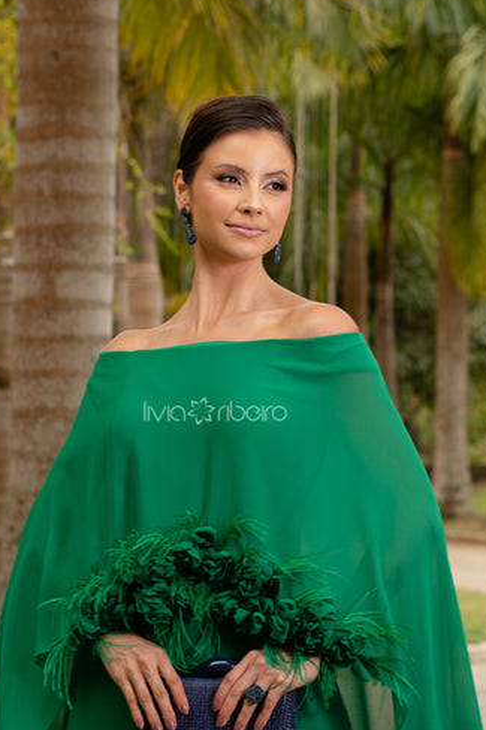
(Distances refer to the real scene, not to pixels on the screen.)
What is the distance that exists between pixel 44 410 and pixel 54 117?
49.6 inches

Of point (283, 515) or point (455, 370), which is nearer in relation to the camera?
point (283, 515)

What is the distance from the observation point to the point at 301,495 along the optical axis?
281 cm

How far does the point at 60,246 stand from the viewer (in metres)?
6.74

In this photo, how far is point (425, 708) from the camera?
9.18 feet

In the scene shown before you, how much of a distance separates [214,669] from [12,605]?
545 mm

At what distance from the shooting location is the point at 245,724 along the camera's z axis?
259 centimetres

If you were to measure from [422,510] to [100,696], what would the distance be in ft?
2.22

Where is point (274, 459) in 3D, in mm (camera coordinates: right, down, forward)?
(56, 170, 2808)

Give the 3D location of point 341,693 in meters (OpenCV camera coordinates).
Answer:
(0.18, 0.60, 2.84)

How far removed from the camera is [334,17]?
68.2ft

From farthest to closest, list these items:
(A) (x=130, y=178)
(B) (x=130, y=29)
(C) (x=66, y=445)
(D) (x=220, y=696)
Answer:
(A) (x=130, y=178), (B) (x=130, y=29), (C) (x=66, y=445), (D) (x=220, y=696)

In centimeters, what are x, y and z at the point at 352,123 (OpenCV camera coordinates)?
(207, -458, 3008)

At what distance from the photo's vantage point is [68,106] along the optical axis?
6762 millimetres

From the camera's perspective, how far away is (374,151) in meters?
32.8

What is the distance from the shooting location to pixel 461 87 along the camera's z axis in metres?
26.0

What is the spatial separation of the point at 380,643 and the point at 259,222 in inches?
31.6

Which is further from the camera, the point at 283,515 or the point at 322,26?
the point at 322,26

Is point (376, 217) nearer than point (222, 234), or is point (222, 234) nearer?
point (222, 234)

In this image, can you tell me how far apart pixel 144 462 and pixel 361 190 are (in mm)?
29391

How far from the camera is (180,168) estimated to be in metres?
3.05

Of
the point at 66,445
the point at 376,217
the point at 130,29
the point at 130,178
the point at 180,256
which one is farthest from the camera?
the point at 376,217

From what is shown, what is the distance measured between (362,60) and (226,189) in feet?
72.9
